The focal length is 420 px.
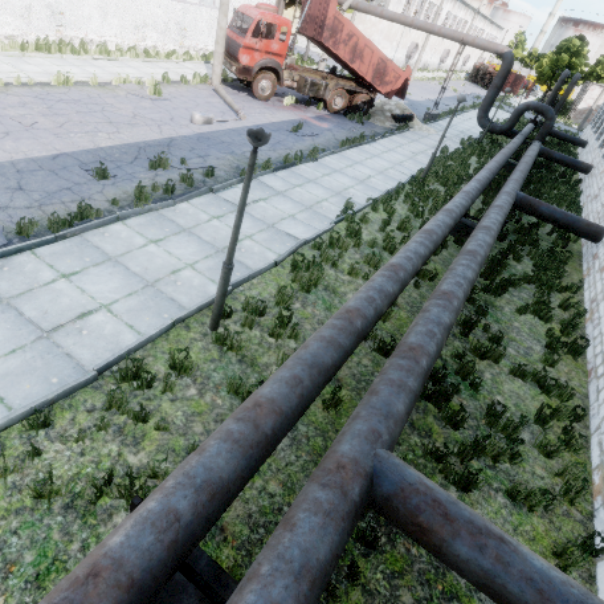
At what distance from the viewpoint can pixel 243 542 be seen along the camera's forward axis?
4681 mm

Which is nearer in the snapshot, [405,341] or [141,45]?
[405,341]

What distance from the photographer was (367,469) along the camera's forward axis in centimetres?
437

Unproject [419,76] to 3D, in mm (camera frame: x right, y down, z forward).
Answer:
(15256, -29784, 55425)

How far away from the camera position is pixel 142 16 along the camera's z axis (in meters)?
21.3

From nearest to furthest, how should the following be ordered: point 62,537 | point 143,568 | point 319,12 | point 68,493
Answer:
point 143,568
point 62,537
point 68,493
point 319,12

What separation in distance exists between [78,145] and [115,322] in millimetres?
7261

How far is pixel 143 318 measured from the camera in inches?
267

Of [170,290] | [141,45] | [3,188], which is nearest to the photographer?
[170,290]

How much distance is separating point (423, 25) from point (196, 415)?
1172 inches

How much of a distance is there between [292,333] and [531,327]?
6.25 meters

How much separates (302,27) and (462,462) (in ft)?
74.3

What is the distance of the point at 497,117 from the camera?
41191 mm

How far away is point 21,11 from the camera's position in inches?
650

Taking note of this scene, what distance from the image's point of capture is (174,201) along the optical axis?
980 centimetres

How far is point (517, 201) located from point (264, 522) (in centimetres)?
1405

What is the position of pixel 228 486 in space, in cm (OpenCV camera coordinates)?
(-67, 164, 384)

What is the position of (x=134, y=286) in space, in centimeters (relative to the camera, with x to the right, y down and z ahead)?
(-298, -28, 731)

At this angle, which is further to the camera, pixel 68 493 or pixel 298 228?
pixel 298 228

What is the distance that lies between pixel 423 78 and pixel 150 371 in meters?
56.4

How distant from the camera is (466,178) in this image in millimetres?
19235

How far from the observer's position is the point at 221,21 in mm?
18916

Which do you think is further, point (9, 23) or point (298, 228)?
point (9, 23)
